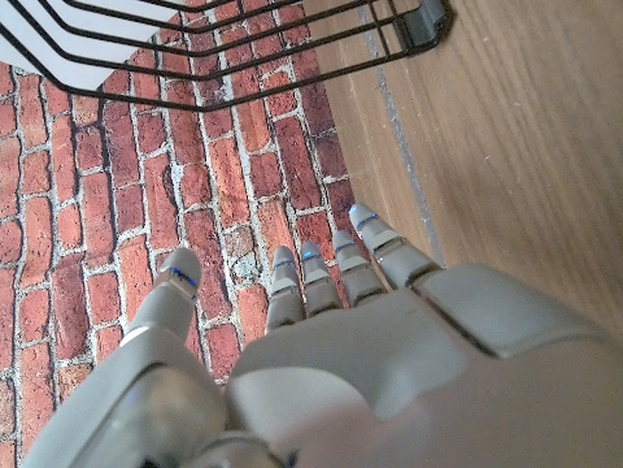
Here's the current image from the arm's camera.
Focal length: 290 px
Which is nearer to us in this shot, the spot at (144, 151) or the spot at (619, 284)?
The spot at (619, 284).
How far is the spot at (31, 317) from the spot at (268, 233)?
467 millimeters.
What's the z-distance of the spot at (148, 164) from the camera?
562 millimeters.
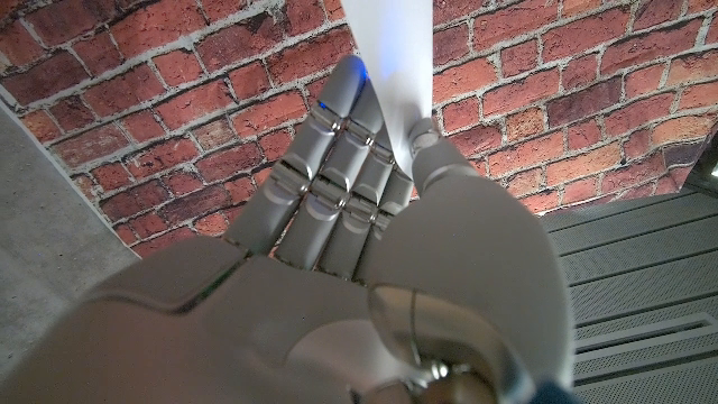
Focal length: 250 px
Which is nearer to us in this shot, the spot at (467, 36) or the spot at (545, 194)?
The spot at (467, 36).
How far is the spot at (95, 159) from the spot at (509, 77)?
998 millimeters.
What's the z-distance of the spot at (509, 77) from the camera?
556 millimeters.
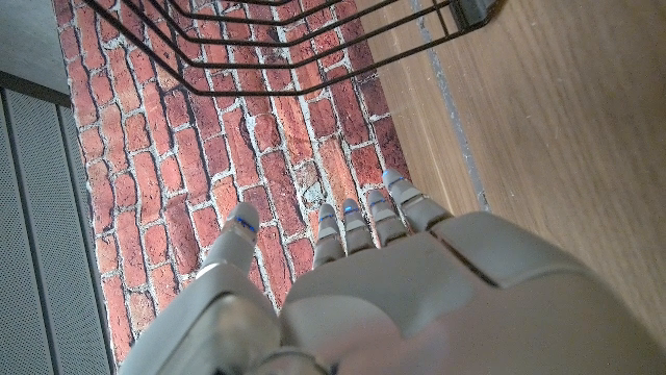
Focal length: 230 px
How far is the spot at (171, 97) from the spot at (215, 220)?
322 millimeters.
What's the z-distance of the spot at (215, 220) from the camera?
565 millimeters.
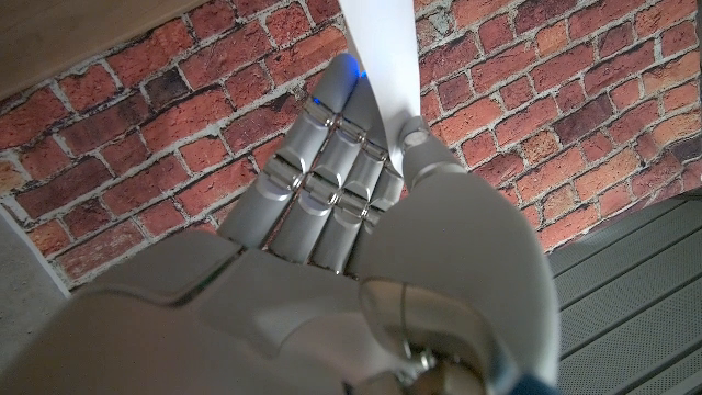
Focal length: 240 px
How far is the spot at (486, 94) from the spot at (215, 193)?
667 millimeters.
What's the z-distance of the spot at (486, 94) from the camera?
579 millimeters.
